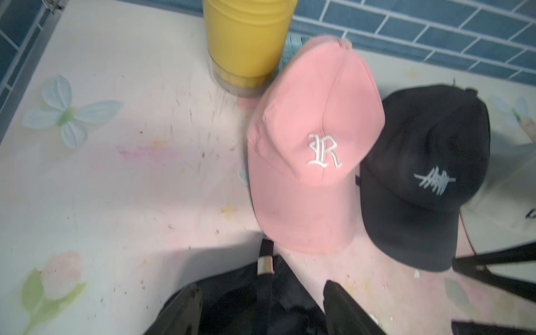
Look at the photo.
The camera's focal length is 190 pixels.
**Shifting my gaze from the pink cotton cap at (317, 123) to the dark cap at (425, 163) in this shot, do my eyes move right or left?
1: right
2: left**
1

**If I tell you to grab whichever is farther left in the image, which do you take, the pink cotton cap at (317, 123) or the dark cap at (425, 163)?
1: the pink cotton cap
2: the dark cap**
1

